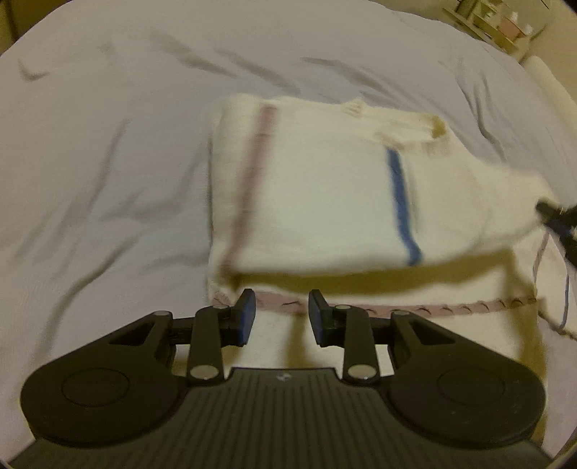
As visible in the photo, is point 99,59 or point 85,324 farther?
point 99,59

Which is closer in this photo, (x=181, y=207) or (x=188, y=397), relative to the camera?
(x=188, y=397)

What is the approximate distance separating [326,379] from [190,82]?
12.30 inches

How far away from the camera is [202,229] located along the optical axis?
0.198m

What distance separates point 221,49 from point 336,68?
6.41 inches

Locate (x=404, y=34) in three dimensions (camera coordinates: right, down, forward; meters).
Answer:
(0.280, -0.481, 0.490)

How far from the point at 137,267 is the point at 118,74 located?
0.250m

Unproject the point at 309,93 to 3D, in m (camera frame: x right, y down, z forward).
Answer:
(0.022, -0.160, 0.292)

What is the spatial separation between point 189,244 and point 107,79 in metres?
0.249

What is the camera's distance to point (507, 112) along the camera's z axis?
1.399 ft

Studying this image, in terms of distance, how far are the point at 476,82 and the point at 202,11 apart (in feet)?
2.028

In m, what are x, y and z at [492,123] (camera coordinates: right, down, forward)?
(0.415, -0.215, 0.405)

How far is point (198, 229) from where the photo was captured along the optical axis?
19.7 centimetres

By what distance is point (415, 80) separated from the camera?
378 mm

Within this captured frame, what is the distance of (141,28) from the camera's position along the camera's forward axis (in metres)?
0.274

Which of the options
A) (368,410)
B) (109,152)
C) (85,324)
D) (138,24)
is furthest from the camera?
(138,24)

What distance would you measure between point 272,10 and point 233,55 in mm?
208

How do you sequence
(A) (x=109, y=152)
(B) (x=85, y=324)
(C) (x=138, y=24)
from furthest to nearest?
1. (C) (x=138, y=24)
2. (A) (x=109, y=152)
3. (B) (x=85, y=324)

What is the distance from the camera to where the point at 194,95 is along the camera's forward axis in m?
0.252

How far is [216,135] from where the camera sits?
0.235 m

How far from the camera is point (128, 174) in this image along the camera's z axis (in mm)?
200

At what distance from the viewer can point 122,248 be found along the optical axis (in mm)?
174

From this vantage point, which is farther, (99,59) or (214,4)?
(214,4)
